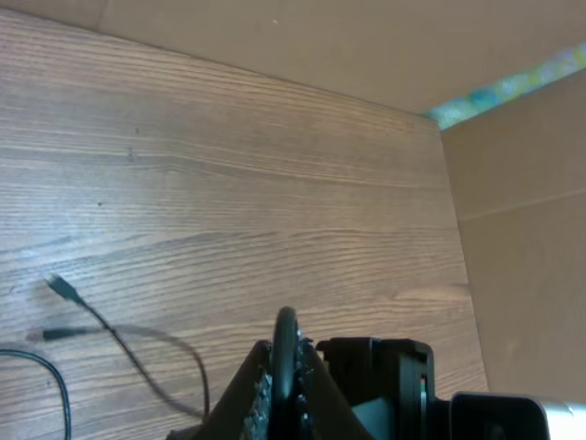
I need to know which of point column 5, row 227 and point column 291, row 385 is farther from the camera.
point column 5, row 227

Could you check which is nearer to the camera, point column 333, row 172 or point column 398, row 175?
point column 333, row 172

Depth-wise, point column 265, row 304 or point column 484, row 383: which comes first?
point column 265, row 304

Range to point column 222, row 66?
roughly 23.3 inches

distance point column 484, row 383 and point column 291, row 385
roughly 36.3 inches

